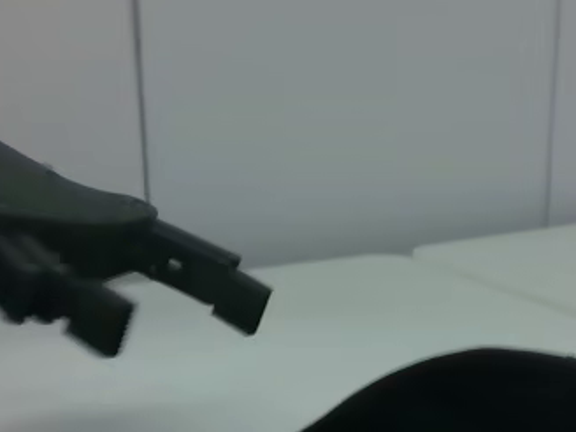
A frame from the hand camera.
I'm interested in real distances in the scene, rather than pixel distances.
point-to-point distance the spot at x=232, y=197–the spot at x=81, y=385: 328 mm
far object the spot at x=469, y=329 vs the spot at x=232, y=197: The spot at x=232, y=197
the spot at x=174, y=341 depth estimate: 655 mm
